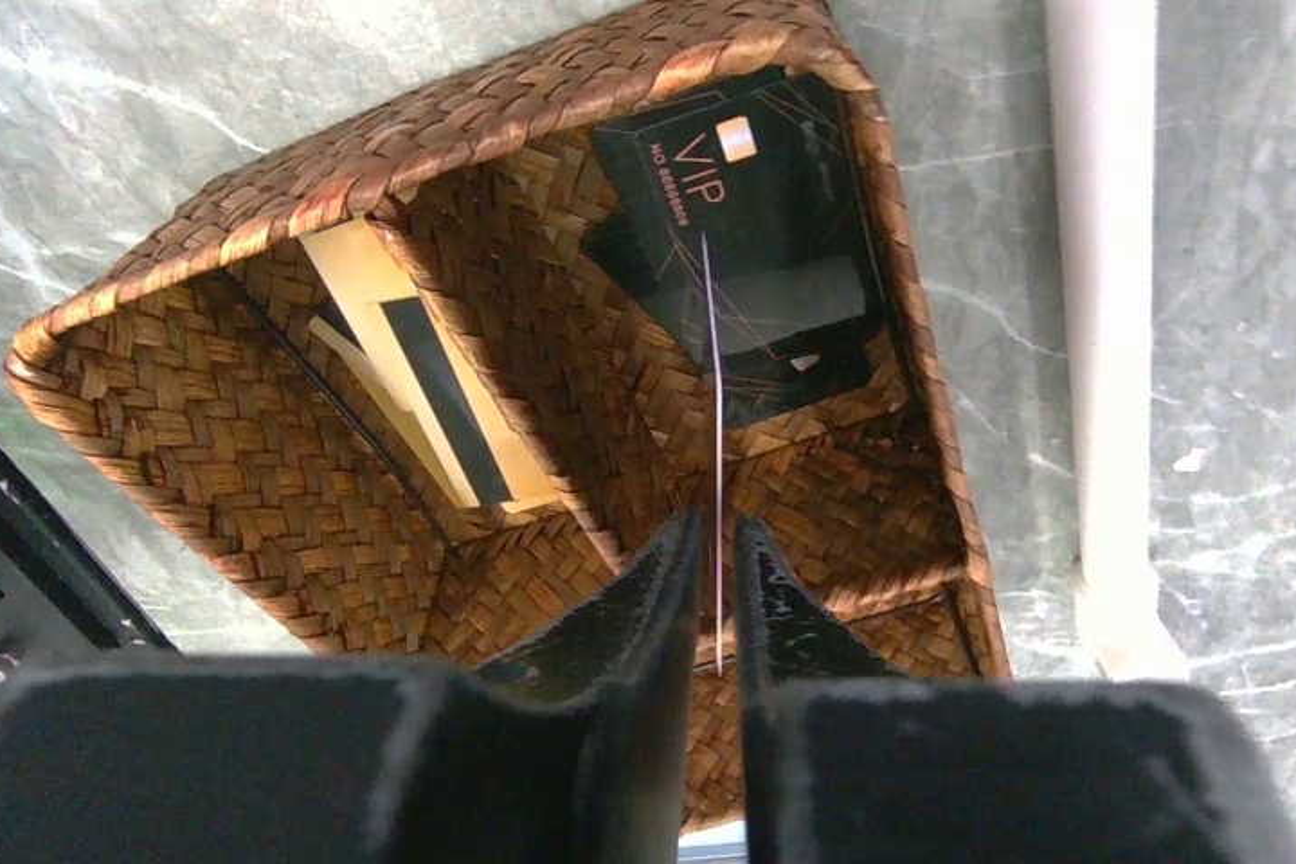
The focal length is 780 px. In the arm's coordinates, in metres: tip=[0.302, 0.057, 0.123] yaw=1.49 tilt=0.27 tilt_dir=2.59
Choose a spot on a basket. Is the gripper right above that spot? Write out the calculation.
Basket: at (175, 368)
Spot straight below the gripper: (685, 275)
Offset right in the picture: about -0.136 m
Offset up in the picture: about -0.004 m
Picture right, in the arm's axes = (cos(yaw), sin(yaw)) = (cos(1.49), sin(1.49)) = (0.081, 0.997)
Picture up, in the arm's axes = (-sin(yaw), cos(yaw)) = (-0.997, 0.081)
Move = offset right * picture right + offset up * picture up = -0.136 * (0.081, 0.997) + (-0.004) * (-0.997, 0.081) = (-0.007, -0.136) m
Target = tip + move = (0.302, 0.057) + (-0.007, -0.136) = (0.295, -0.079) m
Distance to move = sqrt((-0.007)^2 + (-0.136)^2) = 0.136 m
Lined up (within 0.02 m)? 0.136 >= 0.02, so no
